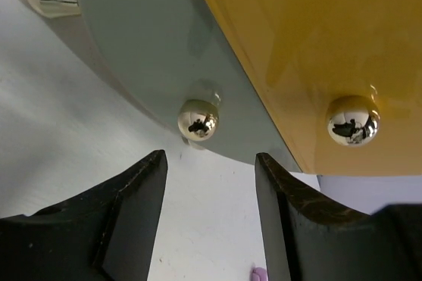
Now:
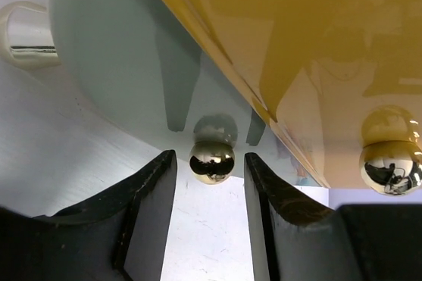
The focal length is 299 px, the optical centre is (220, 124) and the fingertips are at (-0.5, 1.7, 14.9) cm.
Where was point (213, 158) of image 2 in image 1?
[199, 116]
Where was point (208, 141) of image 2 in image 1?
[197, 100]
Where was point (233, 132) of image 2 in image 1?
[222, 94]
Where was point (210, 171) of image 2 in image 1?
[195, 128]
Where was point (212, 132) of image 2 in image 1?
[202, 92]
